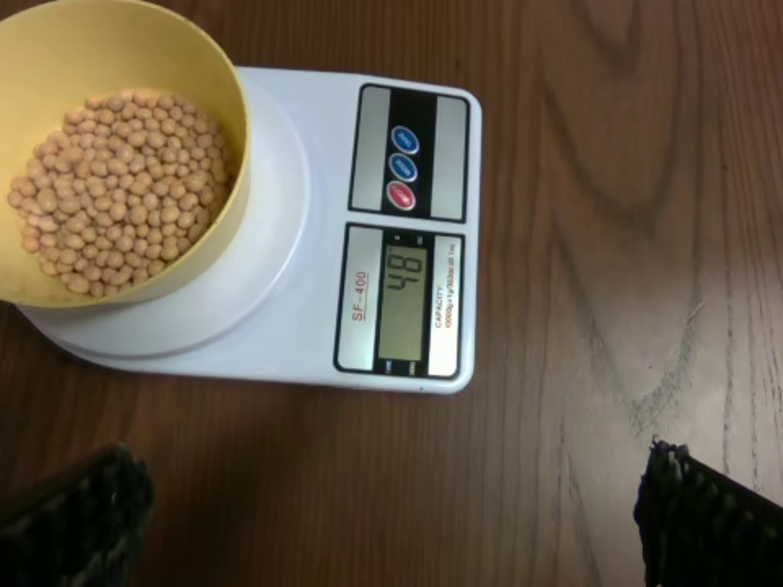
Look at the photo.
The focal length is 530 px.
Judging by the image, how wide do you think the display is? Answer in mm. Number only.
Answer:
19
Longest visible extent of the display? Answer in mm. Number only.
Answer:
52
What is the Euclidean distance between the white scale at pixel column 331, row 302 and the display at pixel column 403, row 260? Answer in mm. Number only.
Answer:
38
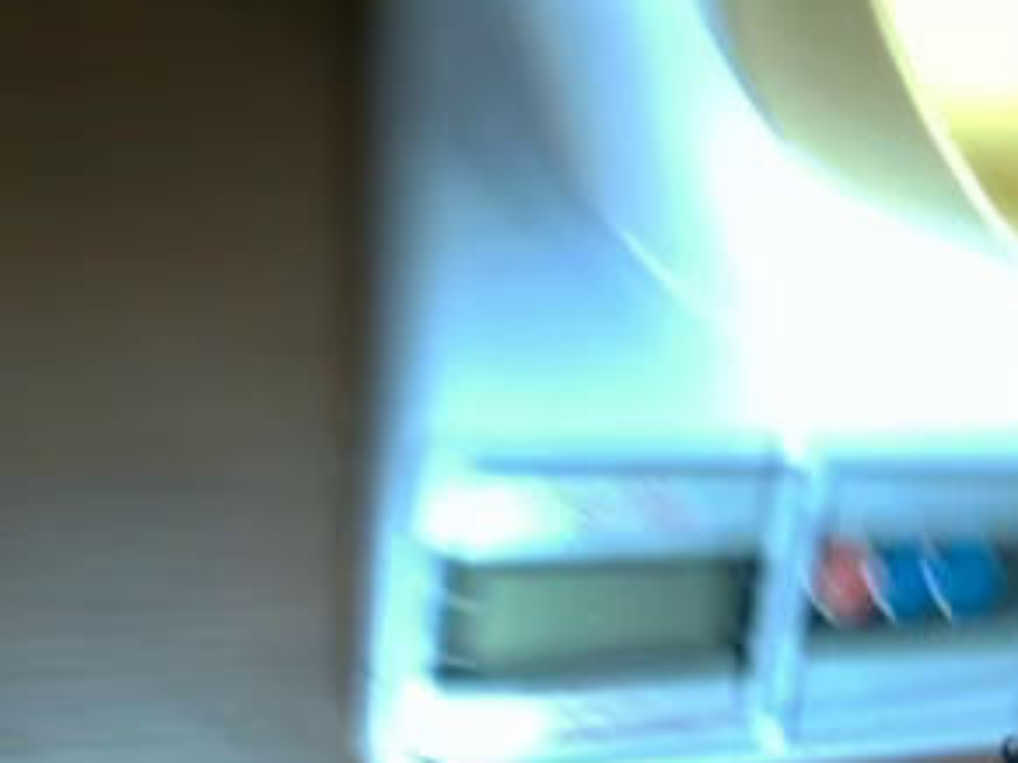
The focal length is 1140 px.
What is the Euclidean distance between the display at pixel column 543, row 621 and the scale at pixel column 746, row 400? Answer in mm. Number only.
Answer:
52
